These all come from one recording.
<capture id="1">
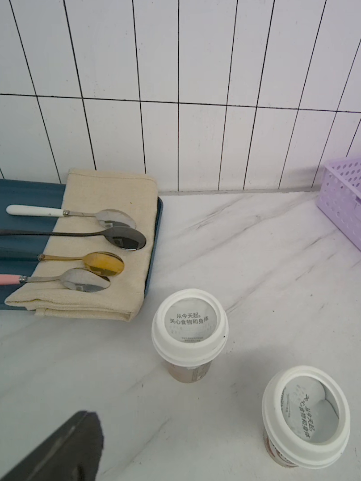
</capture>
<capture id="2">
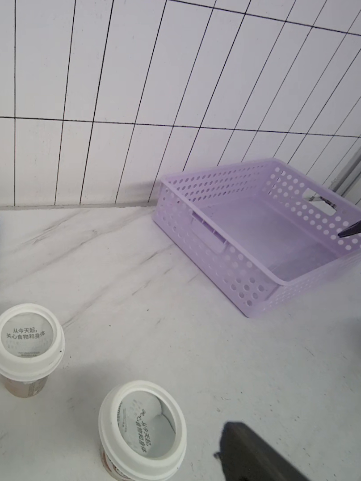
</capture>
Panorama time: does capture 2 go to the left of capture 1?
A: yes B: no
B
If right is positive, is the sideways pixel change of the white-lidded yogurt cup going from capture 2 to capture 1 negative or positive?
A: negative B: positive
B
